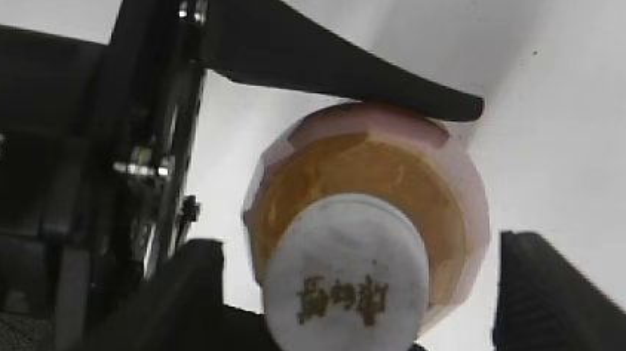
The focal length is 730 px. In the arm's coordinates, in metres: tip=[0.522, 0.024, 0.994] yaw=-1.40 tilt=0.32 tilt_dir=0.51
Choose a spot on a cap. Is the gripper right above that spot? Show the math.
Cap: pixel (343, 286)
Going straight down, the gripper lands at: (364, 279)
Gap right in the picture ≈ -0.003 m
Gap up in the picture ≈ -0.001 m
Picture right, in the arm's axes = (cos(yaw), sin(yaw)) = (cos(-1.40), sin(-1.40)) = (0.170, -0.985)
Picture up, in the arm's axes = (-sin(yaw), cos(yaw)) = (0.985, 0.170)
Move = gap right × picture right + gap up × picture up = -0.003 × (0.170, -0.985) + (-0.001) × (0.985, 0.170) = (-0.001, 0.003) m
Target = tip + move = (0.522, 0.024) + (-0.001, 0.003) = (0.521, 0.027) m
Distance to move = √((-0.001)² + 0.003²) = 0.003 m
Lined up (within 0.02 m)? 0.003 < 0.02, so yes
